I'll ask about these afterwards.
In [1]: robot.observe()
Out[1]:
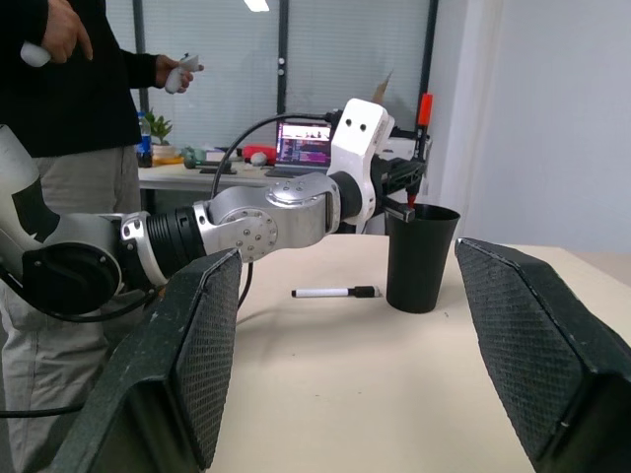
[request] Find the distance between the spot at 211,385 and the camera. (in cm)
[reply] 7.3 cm.
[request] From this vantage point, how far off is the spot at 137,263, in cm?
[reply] 31.1 cm.
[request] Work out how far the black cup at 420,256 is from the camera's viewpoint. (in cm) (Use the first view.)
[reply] 41.2 cm.
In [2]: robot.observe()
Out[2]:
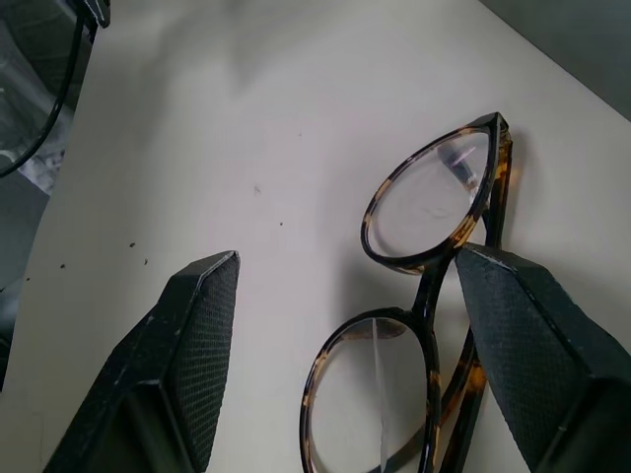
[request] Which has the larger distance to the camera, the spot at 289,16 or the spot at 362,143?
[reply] The spot at 289,16.
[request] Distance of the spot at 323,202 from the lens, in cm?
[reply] 14.5 cm.
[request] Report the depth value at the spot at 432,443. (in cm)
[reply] 8.9 cm.
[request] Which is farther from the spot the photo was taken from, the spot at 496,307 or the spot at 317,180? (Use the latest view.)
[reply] The spot at 317,180.
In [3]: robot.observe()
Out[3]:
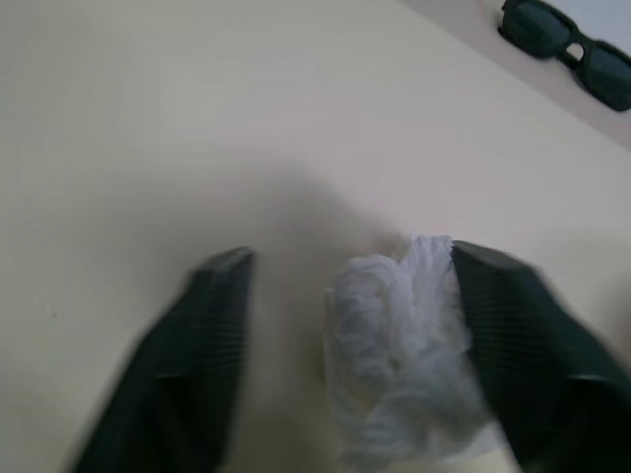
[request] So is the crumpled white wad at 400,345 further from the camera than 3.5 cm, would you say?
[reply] Yes.
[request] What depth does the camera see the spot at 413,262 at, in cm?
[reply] 9.9 cm.
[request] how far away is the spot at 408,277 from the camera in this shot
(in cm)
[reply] 9.3 cm.
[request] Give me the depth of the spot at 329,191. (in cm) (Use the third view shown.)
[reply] 13.3 cm.
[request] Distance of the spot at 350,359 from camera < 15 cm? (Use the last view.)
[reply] Yes.
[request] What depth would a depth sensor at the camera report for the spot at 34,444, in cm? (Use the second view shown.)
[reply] 13.5 cm.
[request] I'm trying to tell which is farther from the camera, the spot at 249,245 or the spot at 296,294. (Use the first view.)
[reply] The spot at 296,294.
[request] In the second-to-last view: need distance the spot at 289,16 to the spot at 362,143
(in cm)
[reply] 10.9 cm.
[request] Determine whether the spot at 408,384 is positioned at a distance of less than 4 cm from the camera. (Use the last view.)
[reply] No.
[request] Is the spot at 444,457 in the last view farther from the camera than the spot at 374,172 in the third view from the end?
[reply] No.
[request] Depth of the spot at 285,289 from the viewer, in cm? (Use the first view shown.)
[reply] 48.4 cm.
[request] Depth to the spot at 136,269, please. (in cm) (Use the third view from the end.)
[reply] 31.2 cm.
